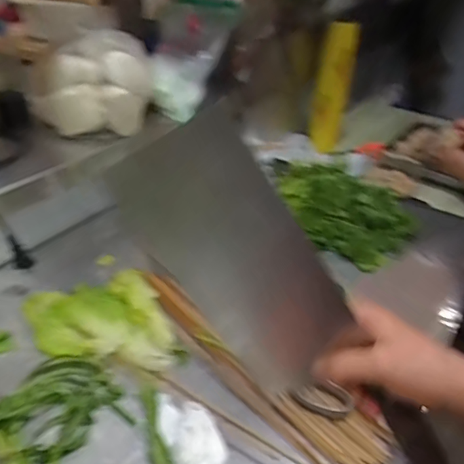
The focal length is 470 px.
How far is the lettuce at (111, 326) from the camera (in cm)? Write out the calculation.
Edges: (26, 320), (168, 320)
Actual size ≈ 18.7 cm
Apparent size = 168 - 26 = 142 px
Distance from the camera = focal length · actual size / apparent size = 470 · 18.7 / 142 = 61.9 cm
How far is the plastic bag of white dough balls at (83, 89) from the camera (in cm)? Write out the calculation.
Edges: (29, 81), (152, 81)
Actual size ≈ 22.4 cm
Apparent size = 152 - 29 = 123 px
Distance from the camera = focal length · actual size / apparent size = 470 · 22.4 / 123 = 85.6 cm
